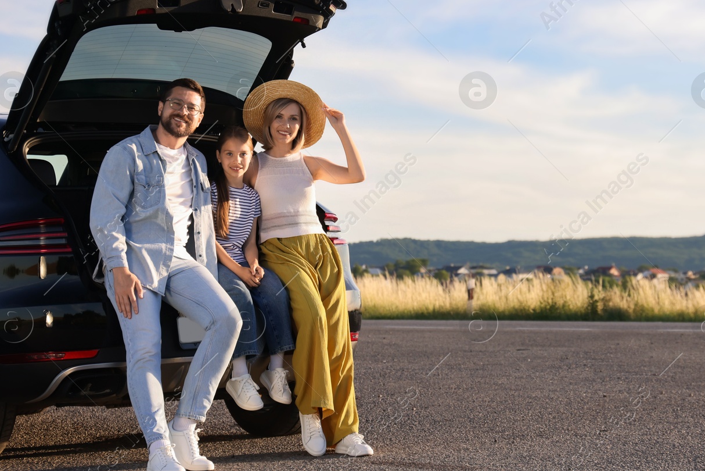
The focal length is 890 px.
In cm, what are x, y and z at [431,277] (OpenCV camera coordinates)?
(204, 108, 2301)

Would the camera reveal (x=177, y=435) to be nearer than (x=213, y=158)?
Yes

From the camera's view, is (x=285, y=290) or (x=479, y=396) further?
(x=479, y=396)

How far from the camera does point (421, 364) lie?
32.3 feet

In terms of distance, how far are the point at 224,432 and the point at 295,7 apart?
9.33 feet

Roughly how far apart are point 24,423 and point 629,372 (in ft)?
19.5

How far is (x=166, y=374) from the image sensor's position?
181 inches

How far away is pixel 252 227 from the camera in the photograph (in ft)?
16.8

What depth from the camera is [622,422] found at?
6161 mm

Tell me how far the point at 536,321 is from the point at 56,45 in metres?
15.6

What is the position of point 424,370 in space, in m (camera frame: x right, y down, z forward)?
(0.75, 1.40, 9.29)

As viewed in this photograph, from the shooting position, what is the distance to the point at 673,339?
1356 cm

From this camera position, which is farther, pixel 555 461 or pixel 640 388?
pixel 640 388

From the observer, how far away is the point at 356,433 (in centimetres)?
500

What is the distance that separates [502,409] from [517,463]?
6.64 feet

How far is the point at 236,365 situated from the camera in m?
4.78

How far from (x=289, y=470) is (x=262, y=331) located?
763 mm

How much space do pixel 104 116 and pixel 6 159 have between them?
82 centimetres

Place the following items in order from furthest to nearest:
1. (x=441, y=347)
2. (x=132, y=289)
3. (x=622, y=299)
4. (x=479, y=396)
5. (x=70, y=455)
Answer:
1. (x=622, y=299)
2. (x=441, y=347)
3. (x=479, y=396)
4. (x=70, y=455)
5. (x=132, y=289)

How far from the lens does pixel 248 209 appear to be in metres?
5.12

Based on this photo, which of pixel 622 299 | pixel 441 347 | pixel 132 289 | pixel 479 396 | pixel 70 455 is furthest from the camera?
pixel 622 299

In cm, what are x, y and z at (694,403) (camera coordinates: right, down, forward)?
(272, 134, 706)

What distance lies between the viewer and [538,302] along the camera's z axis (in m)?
20.4
